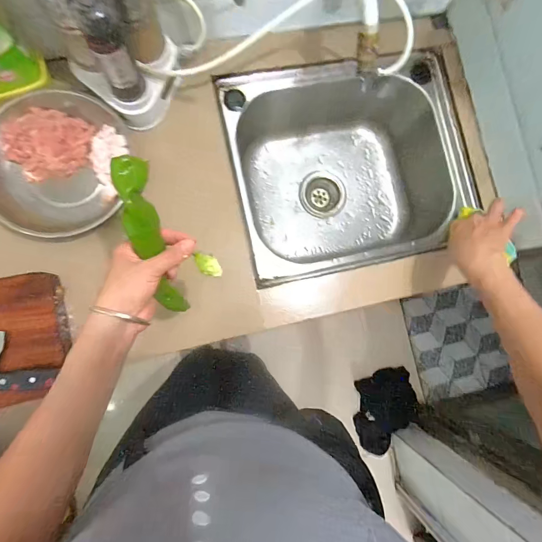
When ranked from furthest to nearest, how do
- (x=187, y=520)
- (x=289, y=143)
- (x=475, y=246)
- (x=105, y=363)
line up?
1. (x=289, y=143)
2. (x=475, y=246)
3. (x=105, y=363)
4. (x=187, y=520)

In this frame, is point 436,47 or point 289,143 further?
point 289,143

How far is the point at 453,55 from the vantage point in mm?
607

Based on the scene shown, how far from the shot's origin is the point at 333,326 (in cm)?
138.2

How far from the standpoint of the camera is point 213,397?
59.2 centimetres

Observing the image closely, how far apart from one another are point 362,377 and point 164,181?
3.633ft

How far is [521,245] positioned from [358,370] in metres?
0.943

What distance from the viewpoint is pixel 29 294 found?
1.599ft

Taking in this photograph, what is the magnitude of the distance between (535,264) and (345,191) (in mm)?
390

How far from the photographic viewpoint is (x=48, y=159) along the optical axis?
50.3 cm

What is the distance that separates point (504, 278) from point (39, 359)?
64.6 centimetres

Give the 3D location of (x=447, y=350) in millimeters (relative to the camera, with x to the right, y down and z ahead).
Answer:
(751, 337, 1434)

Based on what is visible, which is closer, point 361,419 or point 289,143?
point 289,143

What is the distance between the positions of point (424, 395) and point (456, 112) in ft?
3.893

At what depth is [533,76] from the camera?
0.492 m

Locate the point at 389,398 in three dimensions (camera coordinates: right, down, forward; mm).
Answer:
(480, 516, 1365)

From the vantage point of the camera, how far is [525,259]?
0.570 meters

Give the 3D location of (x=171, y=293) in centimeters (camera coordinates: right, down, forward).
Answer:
(-12.1, 2.8, 41.1)

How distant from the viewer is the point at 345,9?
1.844 ft

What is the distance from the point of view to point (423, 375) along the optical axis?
4.761 feet

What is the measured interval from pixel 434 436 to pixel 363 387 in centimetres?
29.6

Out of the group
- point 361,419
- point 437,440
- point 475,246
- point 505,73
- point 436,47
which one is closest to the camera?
point 475,246

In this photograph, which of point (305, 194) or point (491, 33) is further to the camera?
point (305, 194)
